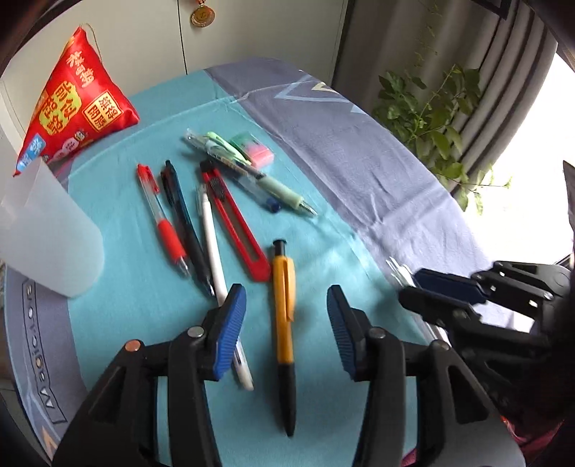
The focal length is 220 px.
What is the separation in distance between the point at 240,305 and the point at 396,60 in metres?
0.791

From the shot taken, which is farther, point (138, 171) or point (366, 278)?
point (138, 171)

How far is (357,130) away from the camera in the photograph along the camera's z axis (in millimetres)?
235

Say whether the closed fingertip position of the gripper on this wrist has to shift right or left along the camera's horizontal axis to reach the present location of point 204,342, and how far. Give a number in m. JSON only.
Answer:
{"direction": "left", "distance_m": 0.032}

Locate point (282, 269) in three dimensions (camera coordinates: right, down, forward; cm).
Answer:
(-0.4, 2.3, 14.0)

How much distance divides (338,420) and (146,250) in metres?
0.182

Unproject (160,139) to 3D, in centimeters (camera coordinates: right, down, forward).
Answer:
(-14.6, -10.9, 20.4)

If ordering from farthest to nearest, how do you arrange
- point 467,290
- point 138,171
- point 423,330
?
point 138,171, point 423,330, point 467,290

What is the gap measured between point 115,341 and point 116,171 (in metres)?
0.175

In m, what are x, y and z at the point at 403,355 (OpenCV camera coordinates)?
(0.040, 0.042, 0.061)

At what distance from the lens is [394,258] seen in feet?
0.512

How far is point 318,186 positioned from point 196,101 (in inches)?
8.63

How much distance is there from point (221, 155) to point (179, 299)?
12.3 centimetres

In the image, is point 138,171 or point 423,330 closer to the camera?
point 423,330

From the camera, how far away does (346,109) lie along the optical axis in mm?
256

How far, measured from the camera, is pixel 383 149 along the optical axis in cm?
22.2

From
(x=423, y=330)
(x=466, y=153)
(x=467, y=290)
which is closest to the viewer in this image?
(x=467, y=290)

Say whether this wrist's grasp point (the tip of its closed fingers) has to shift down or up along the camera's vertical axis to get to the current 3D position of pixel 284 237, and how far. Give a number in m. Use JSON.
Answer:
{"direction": "up", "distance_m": 0.033}

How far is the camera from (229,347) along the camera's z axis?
0.080 meters

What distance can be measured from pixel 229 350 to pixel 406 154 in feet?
0.863

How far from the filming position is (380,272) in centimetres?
15.1

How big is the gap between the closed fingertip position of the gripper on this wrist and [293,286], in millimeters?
9

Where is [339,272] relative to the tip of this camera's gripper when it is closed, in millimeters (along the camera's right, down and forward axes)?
(36, -8, 18)

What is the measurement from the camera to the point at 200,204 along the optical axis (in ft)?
0.532

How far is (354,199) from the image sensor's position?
0.181m

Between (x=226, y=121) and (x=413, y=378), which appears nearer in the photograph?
(x=413, y=378)

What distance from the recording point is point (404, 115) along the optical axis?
0.411 metres
